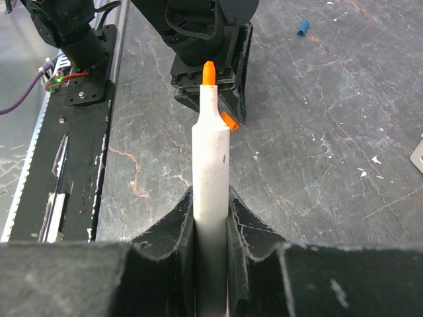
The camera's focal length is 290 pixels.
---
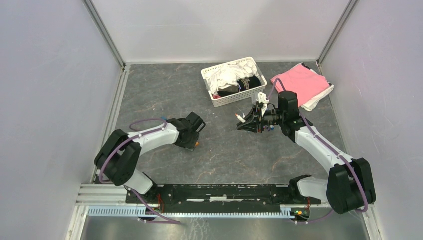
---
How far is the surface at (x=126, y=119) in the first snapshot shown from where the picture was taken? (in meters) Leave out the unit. 0.440
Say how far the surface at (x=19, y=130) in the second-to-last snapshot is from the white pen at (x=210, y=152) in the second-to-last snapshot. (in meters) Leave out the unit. 0.489
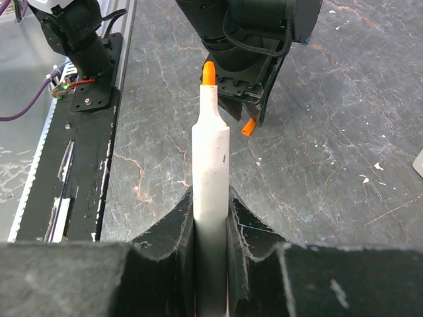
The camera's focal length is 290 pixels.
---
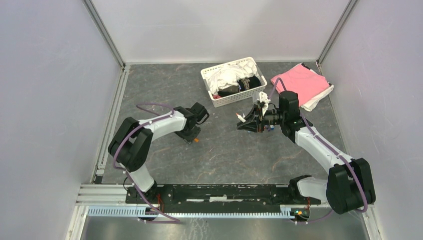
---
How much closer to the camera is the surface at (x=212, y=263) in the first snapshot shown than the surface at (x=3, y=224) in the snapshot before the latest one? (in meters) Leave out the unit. 0.292
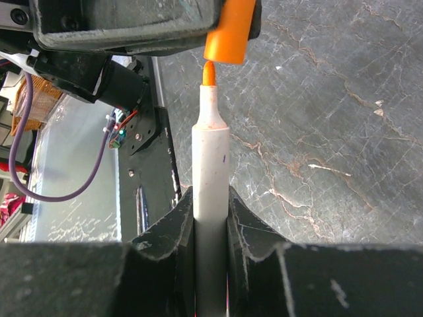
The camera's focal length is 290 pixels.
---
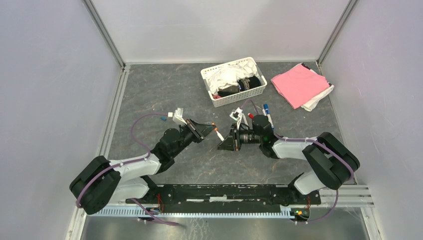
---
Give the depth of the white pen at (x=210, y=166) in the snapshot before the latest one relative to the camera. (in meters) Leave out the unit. 0.095
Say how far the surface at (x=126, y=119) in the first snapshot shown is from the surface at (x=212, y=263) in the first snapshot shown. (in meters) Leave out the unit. 0.376
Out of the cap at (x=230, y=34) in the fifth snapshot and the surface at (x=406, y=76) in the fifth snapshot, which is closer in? cap at (x=230, y=34) in the fifth snapshot
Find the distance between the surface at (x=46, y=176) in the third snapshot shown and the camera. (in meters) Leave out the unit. 0.420
